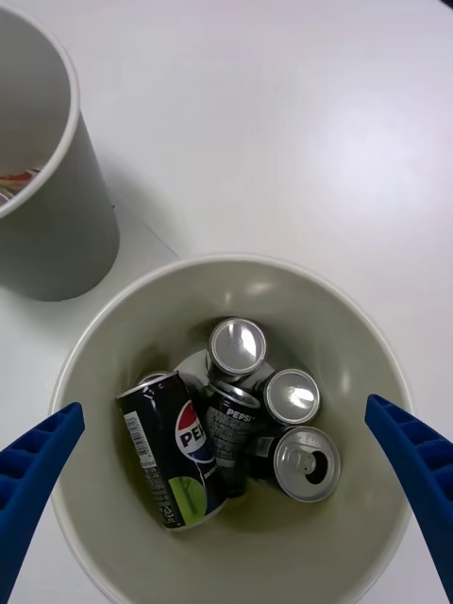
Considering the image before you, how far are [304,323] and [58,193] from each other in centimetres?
20.8

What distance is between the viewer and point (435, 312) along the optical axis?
0.459 meters

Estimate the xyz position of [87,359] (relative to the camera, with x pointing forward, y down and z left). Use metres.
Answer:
(0.225, 0.033, 0.082)

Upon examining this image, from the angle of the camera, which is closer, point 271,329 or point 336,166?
point 271,329

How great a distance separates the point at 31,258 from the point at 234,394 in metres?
0.208

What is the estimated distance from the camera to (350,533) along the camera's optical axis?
0.224 meters

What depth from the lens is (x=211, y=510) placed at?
0.850ft

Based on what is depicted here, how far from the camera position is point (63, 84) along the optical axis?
0.289m

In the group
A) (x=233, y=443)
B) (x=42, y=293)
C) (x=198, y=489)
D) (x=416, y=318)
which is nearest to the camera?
(x=198, y=489)

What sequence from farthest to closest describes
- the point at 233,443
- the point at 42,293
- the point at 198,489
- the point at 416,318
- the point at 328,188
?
the point at 328,188 → the point at 416,318 → the point at 42,293 → the point at 233,443 → the point at 198,489

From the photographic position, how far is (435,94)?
1.767 ft

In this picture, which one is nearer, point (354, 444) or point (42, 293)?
point (354, 444)

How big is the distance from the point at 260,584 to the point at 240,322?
7.32 inches

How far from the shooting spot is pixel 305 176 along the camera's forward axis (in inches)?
19.83

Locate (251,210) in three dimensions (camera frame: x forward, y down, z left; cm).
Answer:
(49.0, -12.4, -3.8)

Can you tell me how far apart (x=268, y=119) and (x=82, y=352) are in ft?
1.472

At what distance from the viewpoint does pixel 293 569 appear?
8.81 inches

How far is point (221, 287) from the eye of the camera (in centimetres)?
26.5

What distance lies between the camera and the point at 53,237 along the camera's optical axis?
1.010ft

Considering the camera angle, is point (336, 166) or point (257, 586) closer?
point (257, 586)

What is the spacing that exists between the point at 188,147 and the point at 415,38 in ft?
1.305

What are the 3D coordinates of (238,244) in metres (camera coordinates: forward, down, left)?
(0.478, -0.077, -0.020)

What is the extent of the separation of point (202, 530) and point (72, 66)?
35.6cm
